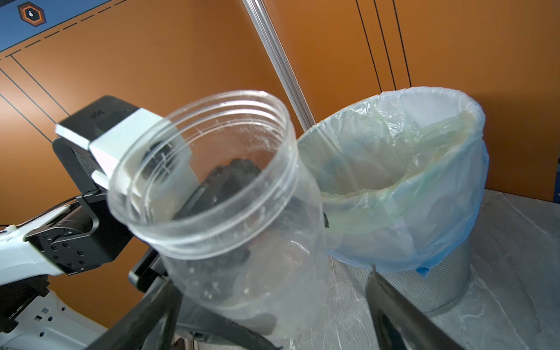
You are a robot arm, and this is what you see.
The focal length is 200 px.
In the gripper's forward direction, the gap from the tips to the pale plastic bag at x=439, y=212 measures 0.099 m.
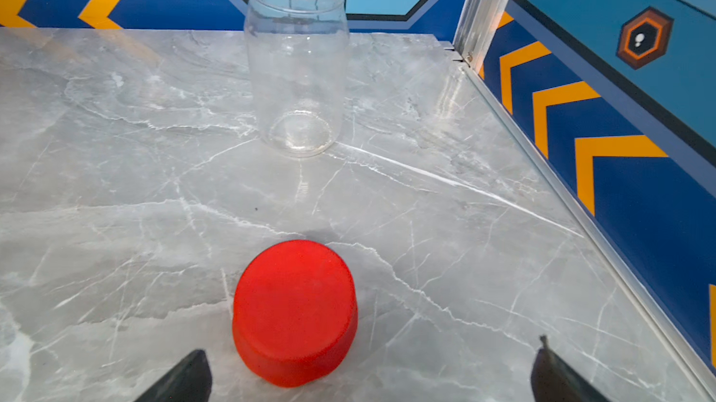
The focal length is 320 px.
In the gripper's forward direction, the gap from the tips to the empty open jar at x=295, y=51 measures 0.168 m.
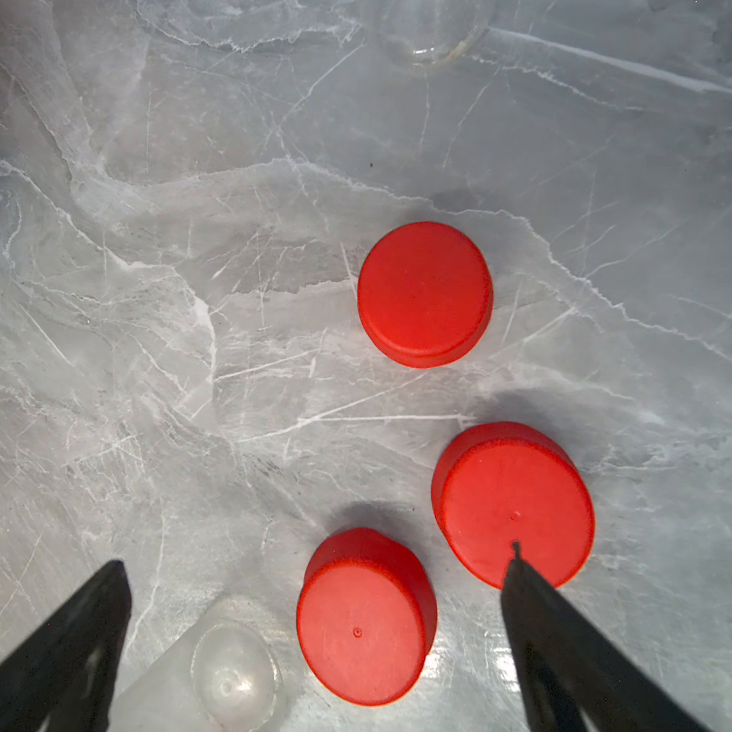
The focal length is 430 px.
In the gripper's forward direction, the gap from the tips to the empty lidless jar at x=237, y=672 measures 0.083 m.
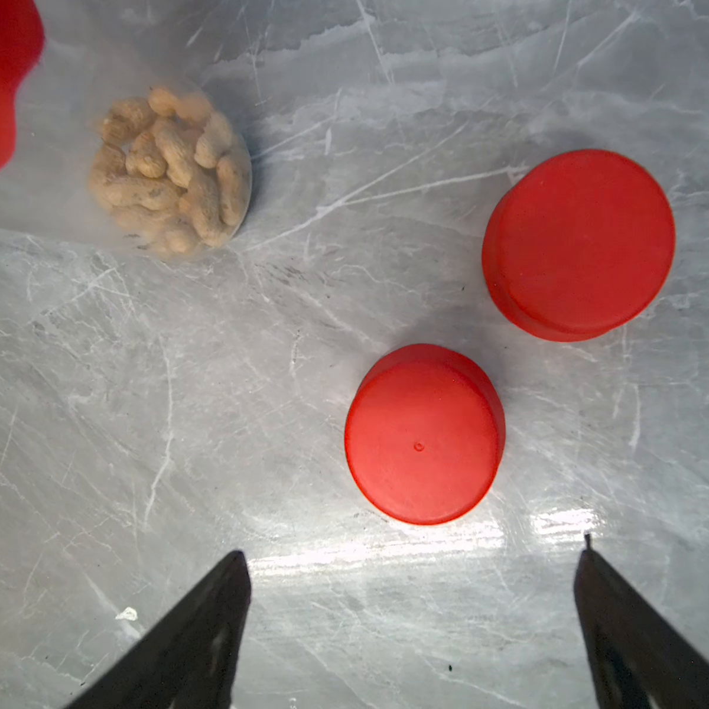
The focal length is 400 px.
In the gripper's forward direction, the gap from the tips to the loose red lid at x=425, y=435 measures 0.069 m.
